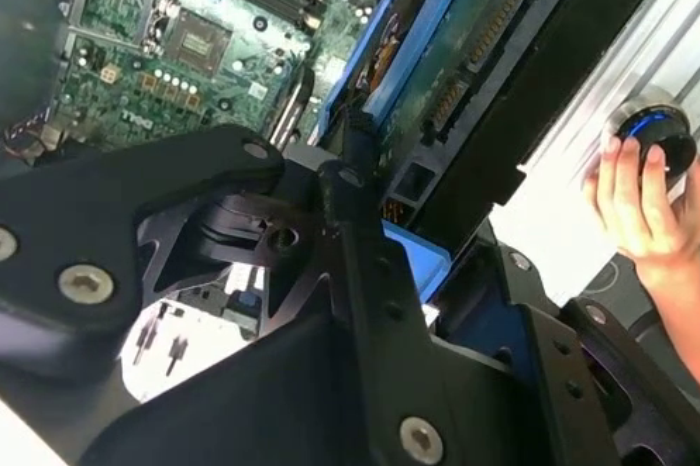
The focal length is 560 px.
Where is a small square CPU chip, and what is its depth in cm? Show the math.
Location: (197, 42)
Endpoints: (172, 32), (222, 55)
Span in the image = √((222 − 172)² + (55 − 32)²) = 55 px
Actual span ≈ 4.1 cm
Depth = focal length × actual span ÷ span in the image = 560 × 4.1 ÷ 55 = 41.7 cm
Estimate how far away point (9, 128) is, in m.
0.40
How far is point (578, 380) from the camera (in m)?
0.09
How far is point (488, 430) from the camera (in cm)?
7.8
